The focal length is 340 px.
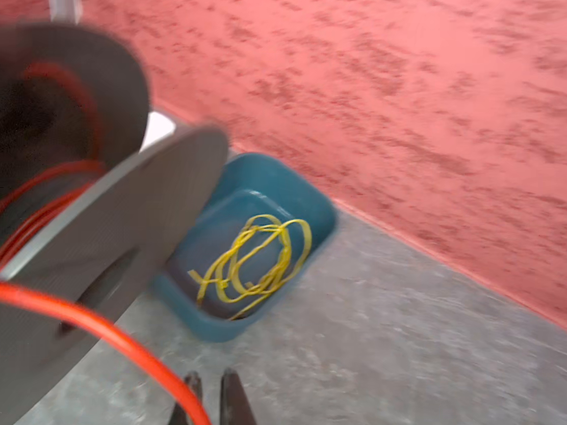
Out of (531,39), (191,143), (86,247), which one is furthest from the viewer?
(531,39)

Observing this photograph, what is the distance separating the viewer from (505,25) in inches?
16.07

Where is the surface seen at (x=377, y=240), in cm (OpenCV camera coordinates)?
(13.0, 3.8, 55.4)

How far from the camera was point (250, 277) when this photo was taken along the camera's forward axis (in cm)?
42.3

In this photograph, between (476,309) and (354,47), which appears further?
(476,309)

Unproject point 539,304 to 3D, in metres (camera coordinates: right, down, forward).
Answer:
(0.346, 0.119, 0.585)

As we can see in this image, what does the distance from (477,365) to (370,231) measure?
19.2 cm

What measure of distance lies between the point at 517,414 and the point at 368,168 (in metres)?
0.311

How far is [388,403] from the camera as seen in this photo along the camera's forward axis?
1.303ft

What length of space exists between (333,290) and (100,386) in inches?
11.42

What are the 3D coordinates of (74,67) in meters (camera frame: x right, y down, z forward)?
(-0.090, -0.059, 0.131)

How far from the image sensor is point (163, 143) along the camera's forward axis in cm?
10.4

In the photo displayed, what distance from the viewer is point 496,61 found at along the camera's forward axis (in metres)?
0.429

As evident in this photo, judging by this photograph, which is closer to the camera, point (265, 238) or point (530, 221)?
point (265, 238)

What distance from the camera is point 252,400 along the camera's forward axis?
0.343 meters

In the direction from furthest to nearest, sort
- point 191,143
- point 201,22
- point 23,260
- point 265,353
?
1. point 201,22
2. point 265,353
3. point 191,143
4. point 23,260

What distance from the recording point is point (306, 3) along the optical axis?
451 mm

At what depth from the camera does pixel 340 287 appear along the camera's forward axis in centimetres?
47.5

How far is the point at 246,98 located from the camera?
559mm

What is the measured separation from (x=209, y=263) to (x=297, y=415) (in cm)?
17.4

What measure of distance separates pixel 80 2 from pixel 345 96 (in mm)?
511

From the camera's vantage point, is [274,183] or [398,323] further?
[274,183]

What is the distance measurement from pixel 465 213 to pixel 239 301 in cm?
34.1
